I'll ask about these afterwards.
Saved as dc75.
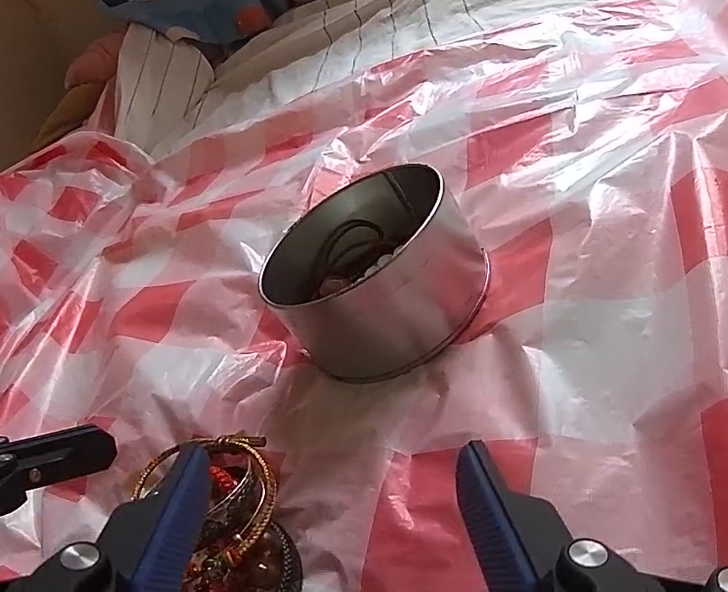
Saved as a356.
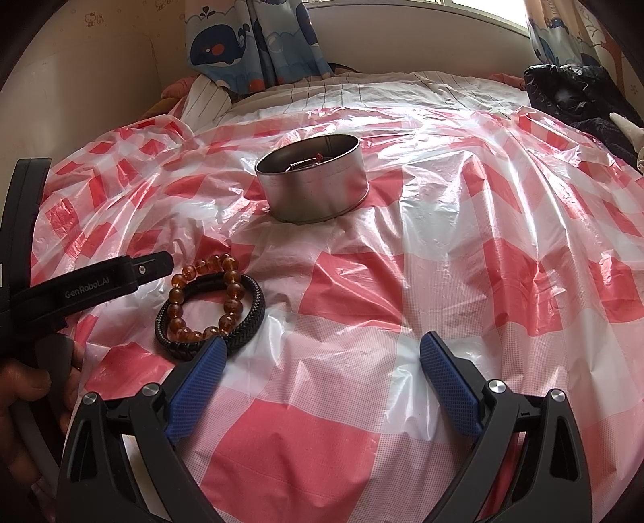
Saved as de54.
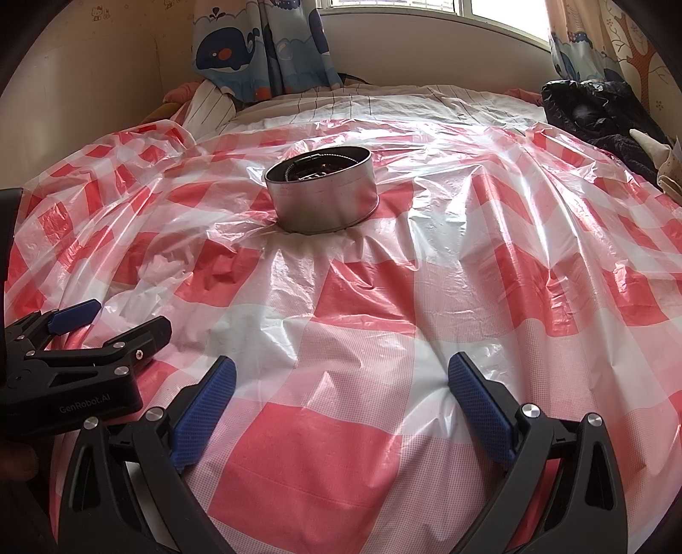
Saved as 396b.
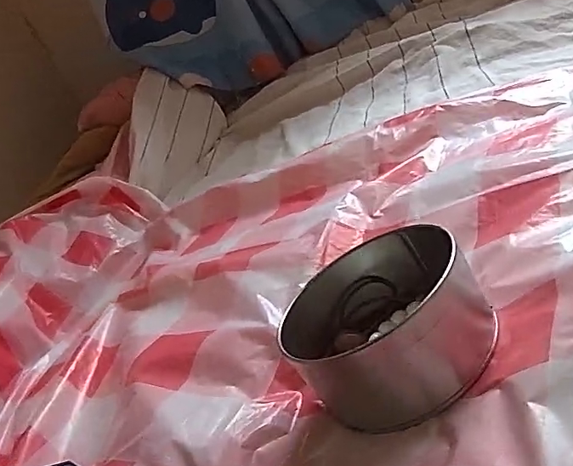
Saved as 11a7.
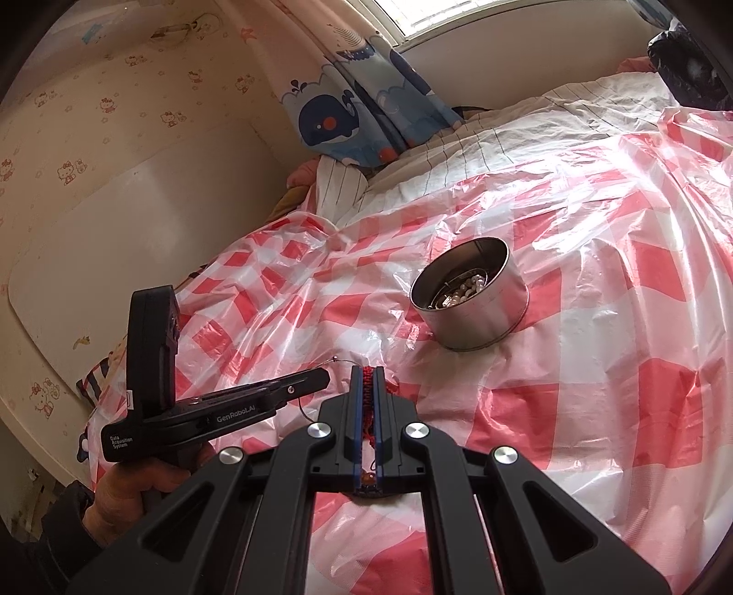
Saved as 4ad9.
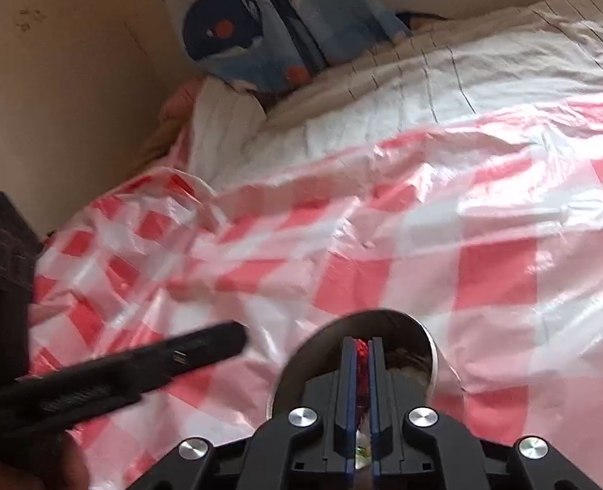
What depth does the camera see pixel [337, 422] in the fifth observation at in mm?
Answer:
Roughly 88 millimeters.
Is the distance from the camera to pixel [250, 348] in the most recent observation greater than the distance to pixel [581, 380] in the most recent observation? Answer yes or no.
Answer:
Yes
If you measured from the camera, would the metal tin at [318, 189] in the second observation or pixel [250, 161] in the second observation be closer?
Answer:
The metal tin at [318, 189] in the second observation is nearer the lens.
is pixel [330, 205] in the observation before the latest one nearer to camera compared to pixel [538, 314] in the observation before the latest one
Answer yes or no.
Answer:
No
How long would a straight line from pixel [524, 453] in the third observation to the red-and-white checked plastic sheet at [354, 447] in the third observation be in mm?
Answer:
Straight line: 59 millimeters.
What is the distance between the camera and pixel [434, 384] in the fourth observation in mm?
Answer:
It's about 209 millimeters away.
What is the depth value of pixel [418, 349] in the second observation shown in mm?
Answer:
I'd estimate 106 millimeters.
